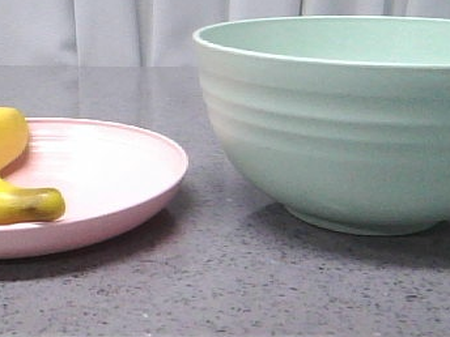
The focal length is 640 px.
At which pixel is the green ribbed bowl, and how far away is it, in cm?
(355, 126), 27.0 cm
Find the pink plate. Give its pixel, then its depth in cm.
(113, 173), 42.9 cm
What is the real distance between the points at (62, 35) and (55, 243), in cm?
60.1
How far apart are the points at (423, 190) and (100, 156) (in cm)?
22.9
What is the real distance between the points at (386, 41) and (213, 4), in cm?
44.0
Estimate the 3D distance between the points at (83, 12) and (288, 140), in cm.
59.4
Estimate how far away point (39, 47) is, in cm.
82.8
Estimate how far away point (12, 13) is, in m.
0.812
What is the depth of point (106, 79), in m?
0.842
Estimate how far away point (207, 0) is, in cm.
81.7
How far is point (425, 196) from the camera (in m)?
0.288
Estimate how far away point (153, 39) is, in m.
0.835
